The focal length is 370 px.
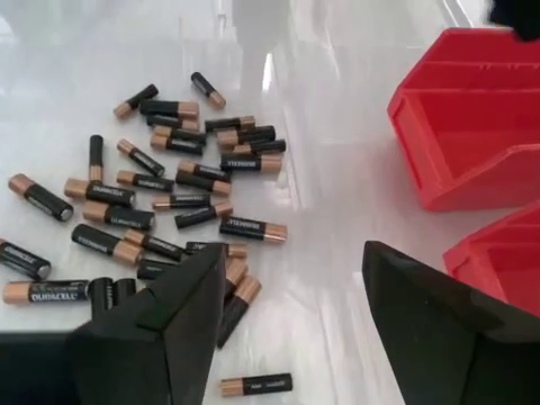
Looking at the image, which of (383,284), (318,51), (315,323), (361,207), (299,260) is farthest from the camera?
(318,51)

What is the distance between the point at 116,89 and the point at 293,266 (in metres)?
0.22

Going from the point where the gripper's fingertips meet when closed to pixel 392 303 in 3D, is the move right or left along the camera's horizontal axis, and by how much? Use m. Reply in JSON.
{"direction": "right", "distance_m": 0.022}

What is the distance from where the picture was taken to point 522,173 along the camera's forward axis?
0.778ft

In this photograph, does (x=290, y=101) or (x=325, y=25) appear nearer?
(x=290, y=101)

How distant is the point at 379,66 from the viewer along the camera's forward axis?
1.250ft

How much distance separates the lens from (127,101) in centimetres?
30.6

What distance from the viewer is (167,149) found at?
29.6 centimetres

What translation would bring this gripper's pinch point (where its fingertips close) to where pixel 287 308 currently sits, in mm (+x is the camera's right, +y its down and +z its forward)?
(4, 54, 139)

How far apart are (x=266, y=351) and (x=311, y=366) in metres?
0.03

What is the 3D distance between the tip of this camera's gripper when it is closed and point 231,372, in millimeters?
148

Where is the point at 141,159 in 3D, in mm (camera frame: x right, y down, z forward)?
(-101, -34, 281)

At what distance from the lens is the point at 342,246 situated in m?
0.28

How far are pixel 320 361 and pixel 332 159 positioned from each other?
0.16 metres

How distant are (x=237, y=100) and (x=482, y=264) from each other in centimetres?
23.4

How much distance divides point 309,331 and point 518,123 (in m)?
0.28

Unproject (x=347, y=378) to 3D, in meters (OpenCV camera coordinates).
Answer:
(0.049, 0.112, 0.232)

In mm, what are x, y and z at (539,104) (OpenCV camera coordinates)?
(237, -87, 323)

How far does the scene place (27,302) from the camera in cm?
22.2

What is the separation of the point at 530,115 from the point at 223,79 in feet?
0.93

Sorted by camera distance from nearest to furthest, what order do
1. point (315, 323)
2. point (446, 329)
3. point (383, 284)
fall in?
point (446, 329), point (383, 284), point (315, 323)

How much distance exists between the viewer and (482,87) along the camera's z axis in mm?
298

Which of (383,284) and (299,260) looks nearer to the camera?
(383,284)

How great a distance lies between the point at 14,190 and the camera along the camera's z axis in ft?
0.84

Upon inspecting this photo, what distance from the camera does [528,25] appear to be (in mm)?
179

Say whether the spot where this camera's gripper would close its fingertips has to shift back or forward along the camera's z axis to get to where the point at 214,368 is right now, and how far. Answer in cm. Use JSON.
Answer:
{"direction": "forward", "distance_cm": 11.5}

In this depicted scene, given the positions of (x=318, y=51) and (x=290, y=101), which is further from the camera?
(x=318, y=51)
